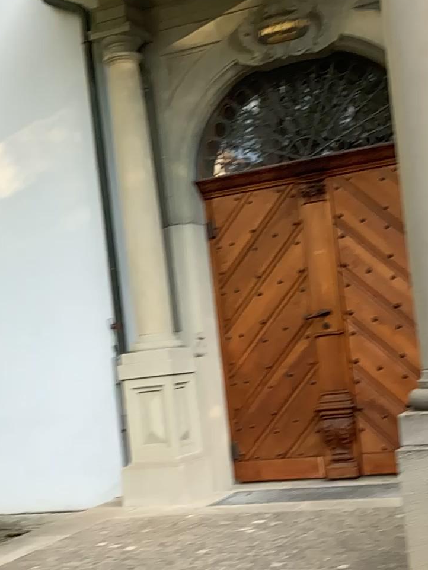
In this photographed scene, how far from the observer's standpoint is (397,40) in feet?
9.94

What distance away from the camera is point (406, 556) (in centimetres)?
295

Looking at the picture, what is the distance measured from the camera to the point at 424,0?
2989 millimetres

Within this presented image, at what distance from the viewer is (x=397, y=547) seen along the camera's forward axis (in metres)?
4.32

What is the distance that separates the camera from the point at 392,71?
10.0ft

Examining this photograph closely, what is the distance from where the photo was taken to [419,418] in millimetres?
2891
